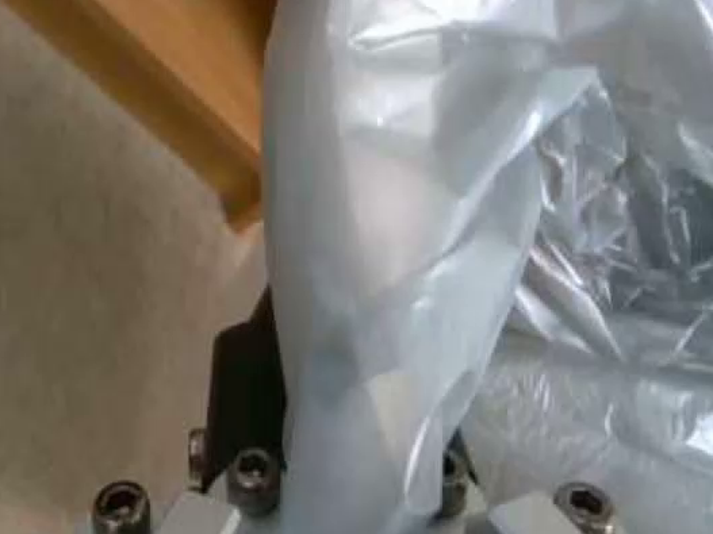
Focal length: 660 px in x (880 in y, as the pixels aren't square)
I want to know how far pixel (148, 108) is from the camera. Use a full sentence. Answer: The estimated depth of pixel (148, 108) from the camera is 45.4 cm.
the depth at pixel (639, 330)? Use a full sentence. Answer: Relative to the camera, pixel (639, 330) sits at a depth of 19.7 cm.
Does pixel (89, 188) lie farther from the camera than pixel (3, 388)? True or false? Answer: True
distance camera pixel (0, 250)
Use a full sentence. Answer: Measured from the camera, pixel (0, 250) is 37.3 cm away.
Depth to pixel (12, 85), please. Use a full sentence. Answer: Relative to the camera, pixel (12, 85) sits at a depth of 39.8 cm.
How far does pixel (46, 276) lie from the point of view of this shot? Use a full sentence. Answer: In this image, the depth of pixel (46, 276) is roughly 39.1 cm.
If you stretched a string from pixel (12, 85) straight to pixel (0, 250), how long would it be? Use a full sentence. Answer: The Euclidean distance from pixel (12, 85) to pixel (0, 250) measures 8.5 cm.
